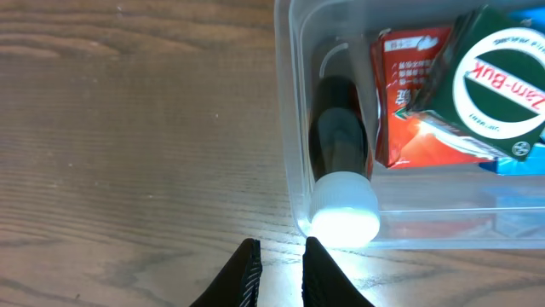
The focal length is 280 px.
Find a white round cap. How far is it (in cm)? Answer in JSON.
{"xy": [345, 216], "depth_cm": 11.7}
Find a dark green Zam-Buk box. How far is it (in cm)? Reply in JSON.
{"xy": [479, 99], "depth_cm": 14.3}
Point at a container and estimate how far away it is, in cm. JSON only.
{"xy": [449, 207], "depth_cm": 21.7}
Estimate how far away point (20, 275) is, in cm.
29.5
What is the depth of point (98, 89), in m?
0.25
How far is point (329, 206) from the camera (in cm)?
11.9
